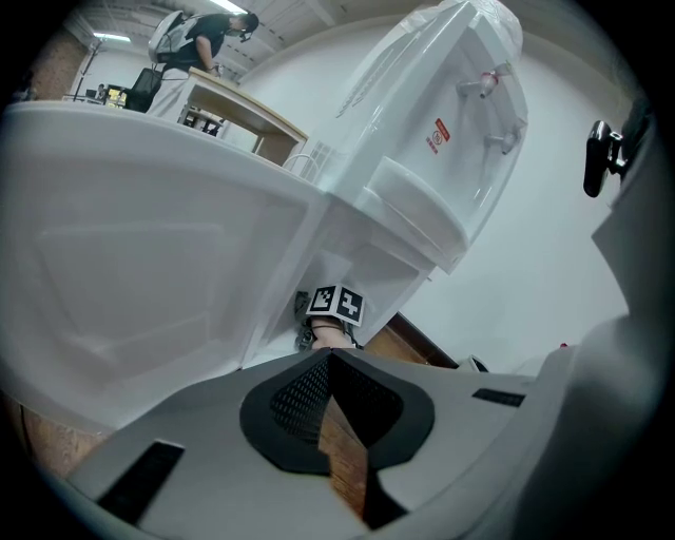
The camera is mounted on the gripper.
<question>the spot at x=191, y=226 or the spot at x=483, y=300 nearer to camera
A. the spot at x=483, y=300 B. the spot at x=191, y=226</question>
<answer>B</answer>
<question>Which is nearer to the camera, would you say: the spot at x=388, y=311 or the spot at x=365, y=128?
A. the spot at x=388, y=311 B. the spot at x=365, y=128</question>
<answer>B</answer>
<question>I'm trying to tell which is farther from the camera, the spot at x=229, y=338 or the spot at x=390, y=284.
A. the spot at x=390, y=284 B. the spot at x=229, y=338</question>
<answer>A</answer>
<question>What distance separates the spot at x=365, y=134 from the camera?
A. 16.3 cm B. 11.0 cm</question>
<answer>B</answer>
